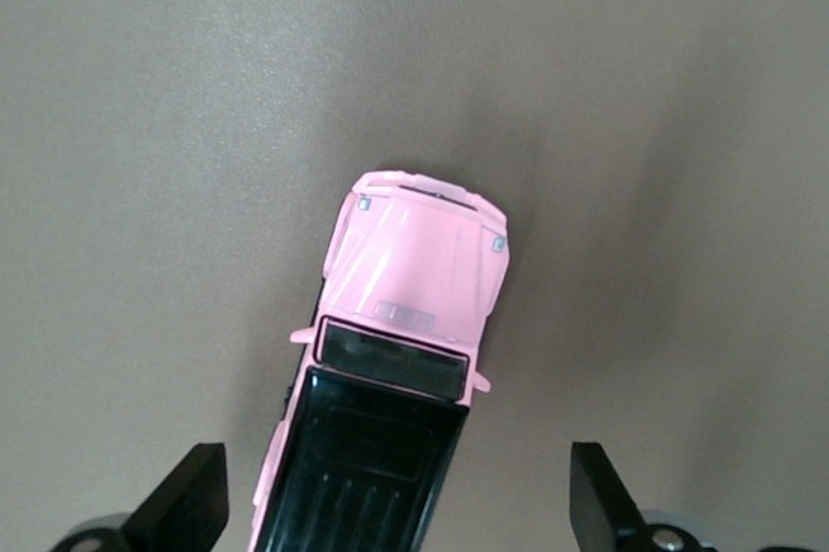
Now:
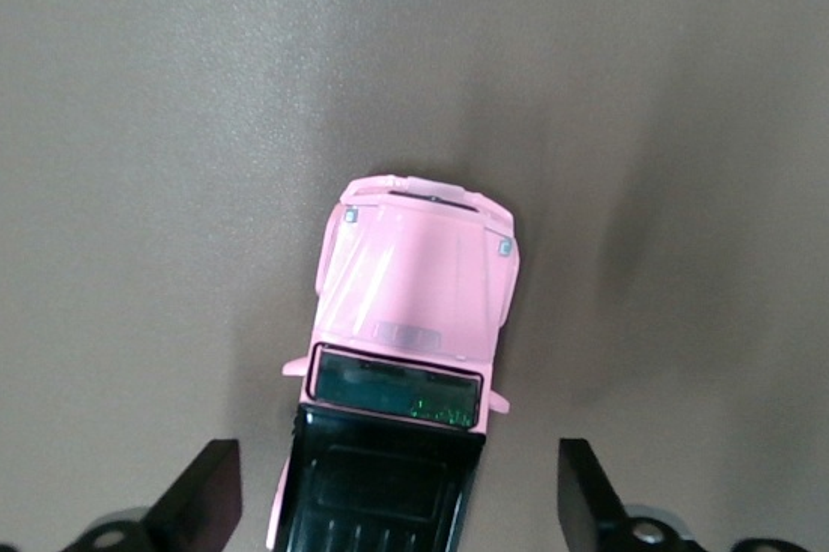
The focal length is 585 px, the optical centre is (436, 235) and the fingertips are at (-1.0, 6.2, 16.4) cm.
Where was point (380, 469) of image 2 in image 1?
[374, 431]
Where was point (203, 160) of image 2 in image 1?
[227, 141]
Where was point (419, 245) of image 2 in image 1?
[422, 236]
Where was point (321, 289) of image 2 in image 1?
[330, 269]
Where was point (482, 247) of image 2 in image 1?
[478, 242]
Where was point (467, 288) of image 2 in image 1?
[461, 278]
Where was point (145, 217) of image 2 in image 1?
[165, 189]
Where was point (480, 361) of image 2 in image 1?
[468, 344]
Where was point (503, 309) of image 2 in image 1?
[491, 299]
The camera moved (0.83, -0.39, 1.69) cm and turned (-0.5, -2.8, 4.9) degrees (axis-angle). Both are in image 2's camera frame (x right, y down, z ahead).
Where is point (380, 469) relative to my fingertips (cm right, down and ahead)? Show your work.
In image 1: (374, 431)
Lens distortion: small
Corrected for the turn = (374, 431) rotated by (0.5, 2.8, -4.9) degrees = (420, 428)
Disparity in y = 428 − 469 = -41 px
Pixels from centre = 428 − 235 = 193 px
Depth = (focal length × move down − pixels from centre × move ahead) ÷ disparity = (585 × (-0.39) − 193 × 1.69) ÷ (-41) = (-228.15 − 326.17) ÷ (-41) = -554.32 ÷ (-41) = 13.5 cm
Right of the camera = (x − centre x) × depth ÷ focal length = (380 − 436) × 13.5 ÷ 585 = -1.3 cm
Down from the camera = (y − centre y) × depth ÷ focal length = (469 − 235) × 13.5 ÷ 585 = 5.4 cm
Offset = (right, down, depth) − fingertips = (-1.3, 5.4, 13.5) − (-1.0, 6.2, 16.4) = (-0.3, -0.8, -2.9) cm
Between the fingers? maybe
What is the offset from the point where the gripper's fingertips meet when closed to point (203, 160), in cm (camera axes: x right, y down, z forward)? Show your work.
In image 1: (227, 141)
Lens distortion: small
Corrected for the turn = (227, 141) rotated by (0.5, 2.8, -4.9) degrees = (251, 154)
Disparity in x = 251 − 203 = 48 px
Pixels from centre = 251 − 436 = -185 px
Depth = (focal length × move right − pixels from centre × move ahead) ÷ disparity = (585 × 0.83 − (-185) × 1.69) ÷ 48 = (485.55 − (-312.65)) ÷ 48 = 798.2 ÷ 48 = 16.6 cm
Right of the camera = (x − centre x) × depth ÷ focal length = (203 − 436) × 16.6 ÷ 585 = -6.6 cm
Down from the camera = (y − centre y) × depth ÷ focal length = (160 − 235) × 16.6 ÷ 585 = -2.1 cm
Offset = (right, down, depth) − fingertips = (-6.6, -2.1, 16.6) − (-1.0, 6.2, 16.4) = (-5.6, -8.3, 0.2) cm
Between the fingers? no
